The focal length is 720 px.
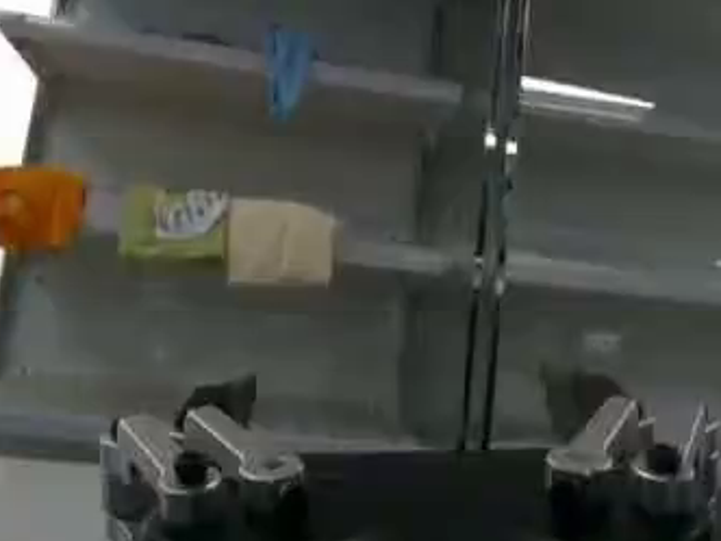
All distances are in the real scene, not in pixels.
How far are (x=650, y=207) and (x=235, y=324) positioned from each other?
1.06 m

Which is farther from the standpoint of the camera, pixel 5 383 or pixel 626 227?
pixel 626 227

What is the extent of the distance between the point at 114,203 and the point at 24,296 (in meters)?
0.44

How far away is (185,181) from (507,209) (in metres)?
0.80

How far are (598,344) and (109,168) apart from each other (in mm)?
1225

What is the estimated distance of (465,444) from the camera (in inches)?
48.60

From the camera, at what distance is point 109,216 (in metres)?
1.30

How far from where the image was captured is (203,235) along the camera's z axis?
1.28m

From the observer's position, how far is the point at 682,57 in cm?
184.6

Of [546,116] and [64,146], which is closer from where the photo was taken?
[546,116]

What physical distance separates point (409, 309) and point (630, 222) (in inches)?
24.36

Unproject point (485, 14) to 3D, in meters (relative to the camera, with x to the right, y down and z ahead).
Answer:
(0.237, -0.486, 1.336)

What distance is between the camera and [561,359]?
173.6cm

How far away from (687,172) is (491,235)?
0.79m

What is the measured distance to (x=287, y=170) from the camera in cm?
169.8

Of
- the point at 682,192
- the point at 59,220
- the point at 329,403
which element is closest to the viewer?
the point at 59,220

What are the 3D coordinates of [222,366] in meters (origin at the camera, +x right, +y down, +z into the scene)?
(-0.308, 0.212, 1.639)

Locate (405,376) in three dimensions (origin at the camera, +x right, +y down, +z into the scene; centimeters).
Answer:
(10.1, 23.7, 162.8)

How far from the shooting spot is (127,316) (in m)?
1.62

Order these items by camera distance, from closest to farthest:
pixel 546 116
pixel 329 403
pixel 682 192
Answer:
pixel 546 116 < pixel 329 403 < pixel 682 192

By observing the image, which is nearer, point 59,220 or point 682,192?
point 59,220

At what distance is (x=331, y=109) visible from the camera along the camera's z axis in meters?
1.53

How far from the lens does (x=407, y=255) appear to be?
1.35 meters
